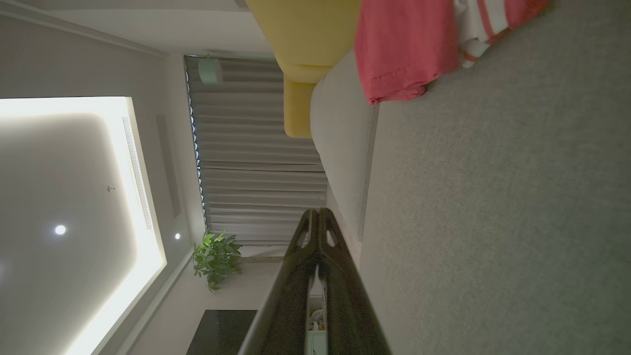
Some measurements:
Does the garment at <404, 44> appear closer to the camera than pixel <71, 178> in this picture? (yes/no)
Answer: yes
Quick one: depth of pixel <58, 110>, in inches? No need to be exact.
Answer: The distance between the lens and pixel <58, 110> is 74 in.
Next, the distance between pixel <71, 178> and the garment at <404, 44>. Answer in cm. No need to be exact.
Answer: distance from pixel <71, 178> to the garment at <404, 44> is roughly 291 cm
